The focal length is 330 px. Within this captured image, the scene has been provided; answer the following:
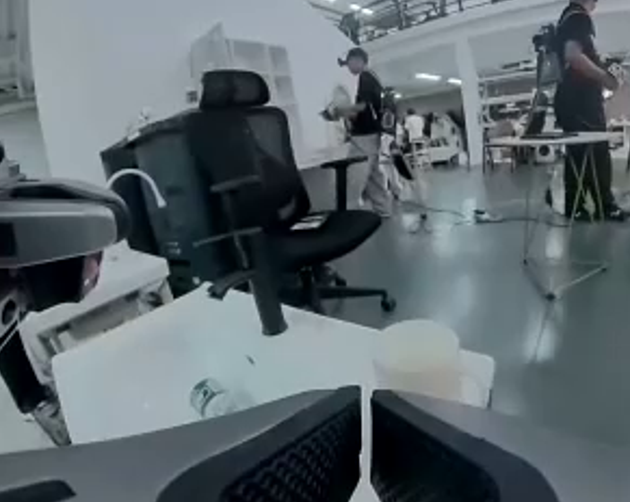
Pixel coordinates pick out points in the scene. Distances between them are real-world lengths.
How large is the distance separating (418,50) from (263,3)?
122.27 inches

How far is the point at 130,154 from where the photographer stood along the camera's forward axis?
1.770m

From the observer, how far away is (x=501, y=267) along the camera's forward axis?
5.096ft

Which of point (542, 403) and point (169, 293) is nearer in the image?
point (542, 403)

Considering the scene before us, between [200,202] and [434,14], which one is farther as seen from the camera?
[434,14]

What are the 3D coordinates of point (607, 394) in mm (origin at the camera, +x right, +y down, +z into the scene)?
(816, 438, 675)

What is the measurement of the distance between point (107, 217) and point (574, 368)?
119.5cm

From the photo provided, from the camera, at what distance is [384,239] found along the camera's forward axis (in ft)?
7.942

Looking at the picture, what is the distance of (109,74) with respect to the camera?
6.602ft

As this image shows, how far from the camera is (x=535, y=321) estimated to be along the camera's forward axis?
3.542ft

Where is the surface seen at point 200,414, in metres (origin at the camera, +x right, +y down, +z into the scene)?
(-0.191, 0.265, 0.503)

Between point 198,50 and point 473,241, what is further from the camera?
point 198,50

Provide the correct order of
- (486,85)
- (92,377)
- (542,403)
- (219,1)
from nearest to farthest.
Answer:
(92,377) → (542,403) → (219,1) → (486,85)

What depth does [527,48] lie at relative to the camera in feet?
12.722

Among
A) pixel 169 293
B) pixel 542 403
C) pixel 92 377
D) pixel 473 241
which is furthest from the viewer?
pixel 473 241

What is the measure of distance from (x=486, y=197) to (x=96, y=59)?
3501 mm

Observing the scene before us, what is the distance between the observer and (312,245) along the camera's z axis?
44.56 inches

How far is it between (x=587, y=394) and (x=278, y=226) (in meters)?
1.340

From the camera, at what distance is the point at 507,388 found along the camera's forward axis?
0.851 metres

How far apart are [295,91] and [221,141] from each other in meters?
2.256

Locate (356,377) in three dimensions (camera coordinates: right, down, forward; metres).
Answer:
(0.053, 0.175, 0.434)

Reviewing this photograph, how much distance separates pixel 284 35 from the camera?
3.272m

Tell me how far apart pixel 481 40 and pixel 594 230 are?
14.126ft
